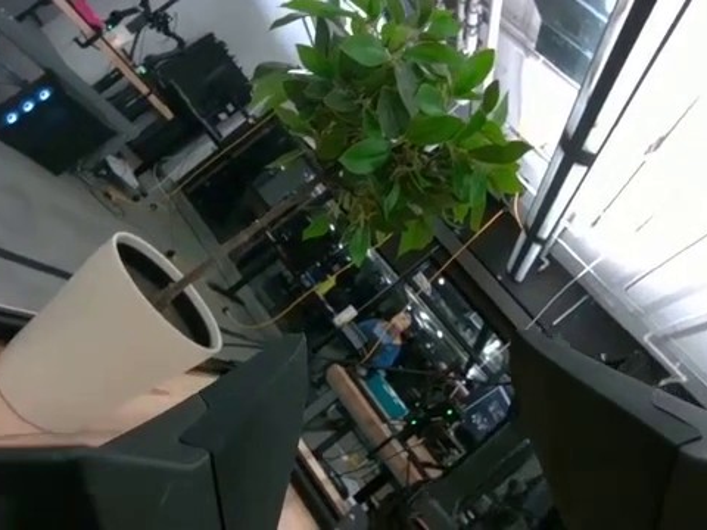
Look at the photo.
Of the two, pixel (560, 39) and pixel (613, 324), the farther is pixel (613, 324).
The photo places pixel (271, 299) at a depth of 16.2 ft.
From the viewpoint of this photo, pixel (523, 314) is 15.3 ft away.
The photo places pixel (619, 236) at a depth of 13.2 ft.
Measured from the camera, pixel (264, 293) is 16.5 ft away.
